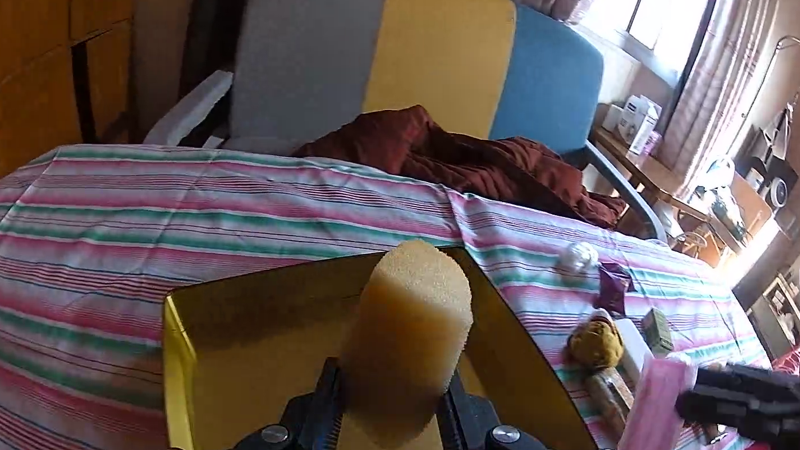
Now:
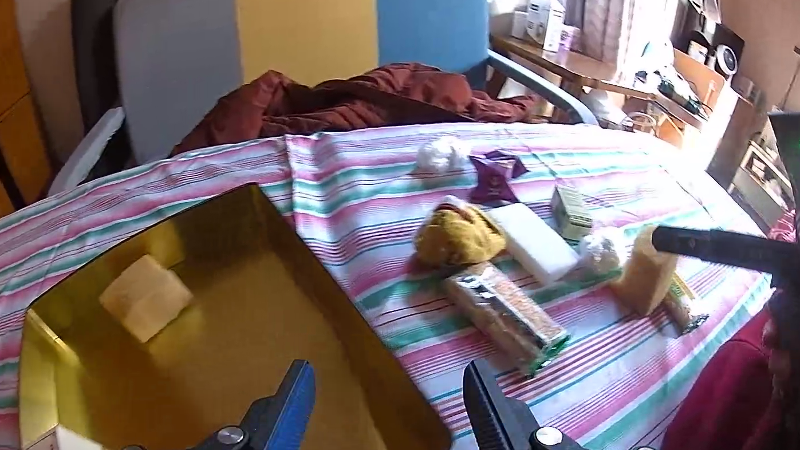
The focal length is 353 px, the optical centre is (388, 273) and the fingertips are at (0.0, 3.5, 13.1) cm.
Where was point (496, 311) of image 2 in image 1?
[620, 408]
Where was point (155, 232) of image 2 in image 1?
[356, 263]
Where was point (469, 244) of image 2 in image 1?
[612, 353]
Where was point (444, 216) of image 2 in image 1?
[603, 328]
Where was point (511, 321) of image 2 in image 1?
[629, 417]
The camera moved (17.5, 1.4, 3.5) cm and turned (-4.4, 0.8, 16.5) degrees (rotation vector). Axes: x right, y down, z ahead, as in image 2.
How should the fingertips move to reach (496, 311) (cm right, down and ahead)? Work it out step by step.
Same point in image 1: (620, 408)
Lens distortion: too large to triangulate
Estimated depth: about 25.6 cm
Right of the camera: about 8.1 cm
Down from the camera: about 2.8 cm
Offset = (right, down, depth) - fingertips = (8.1, 2.8, 25.6) - (0.0, 3.5, 13.1) = (8.1, -0.7, 12.5) cm
If I closed now, would that point be between the fingertips? no
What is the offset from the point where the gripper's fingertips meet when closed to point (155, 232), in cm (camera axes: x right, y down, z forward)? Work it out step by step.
Same point in image 1: (356, 263)
Lens distortion: too large to triangulate
Estimated depth: about 26.9 cm
Right of the camera: about -21.2 cm
Down from the camera: about -3.7 cm
Offset = (right, down, depth) - fingertips = (-21.2, -3.7, 26.9) - (0.0, 3.5, 13.1) = (-21.2, -7.2, 13.8) cm
If I closed now, would that point be between the fingertips? no
